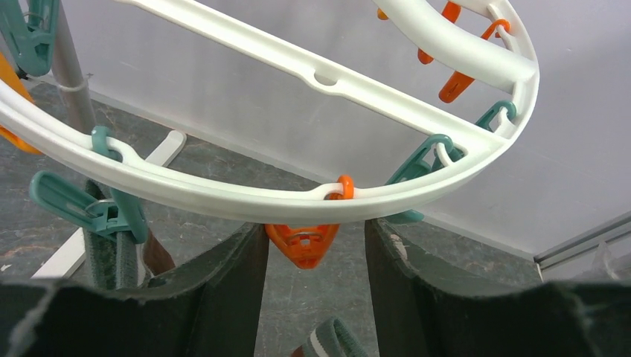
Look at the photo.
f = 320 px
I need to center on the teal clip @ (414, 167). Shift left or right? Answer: Right
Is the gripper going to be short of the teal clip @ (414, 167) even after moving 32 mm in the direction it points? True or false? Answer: False
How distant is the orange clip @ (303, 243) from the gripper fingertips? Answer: Around 28 mm
